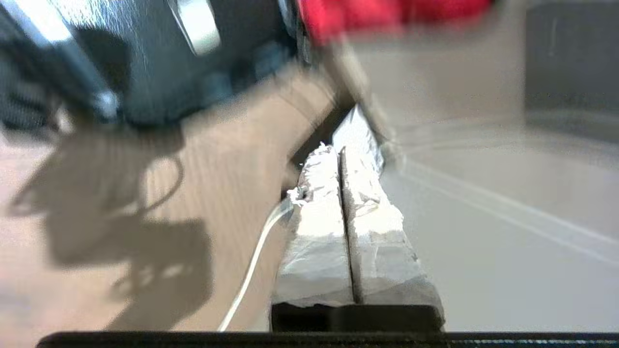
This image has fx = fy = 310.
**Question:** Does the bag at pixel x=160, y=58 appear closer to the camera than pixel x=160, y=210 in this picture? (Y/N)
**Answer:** Y

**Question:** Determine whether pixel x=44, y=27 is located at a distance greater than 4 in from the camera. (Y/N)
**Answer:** Y

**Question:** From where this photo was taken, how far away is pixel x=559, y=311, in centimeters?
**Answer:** 44 cm

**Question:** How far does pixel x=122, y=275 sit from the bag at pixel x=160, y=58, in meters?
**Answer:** 0.35 m

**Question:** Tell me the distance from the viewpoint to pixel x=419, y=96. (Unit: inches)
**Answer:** 17 in

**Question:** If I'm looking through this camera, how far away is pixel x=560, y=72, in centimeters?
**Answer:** 27 cm

